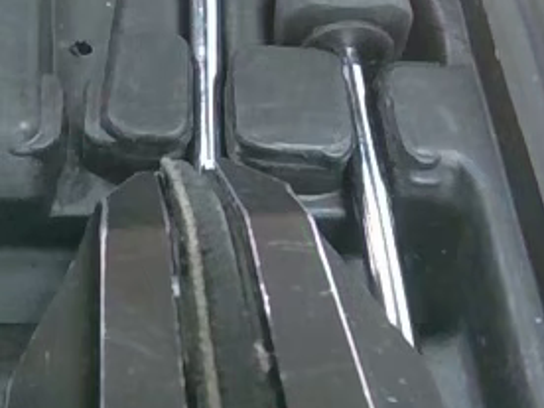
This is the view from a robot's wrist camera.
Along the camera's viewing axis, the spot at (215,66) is 12.2 cm out.
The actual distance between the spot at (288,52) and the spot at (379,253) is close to 3.5 cm.
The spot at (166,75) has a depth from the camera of 11.9 cm.
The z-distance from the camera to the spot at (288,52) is 12.5 cm.
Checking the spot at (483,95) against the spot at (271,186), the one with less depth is the spot at (271,186).
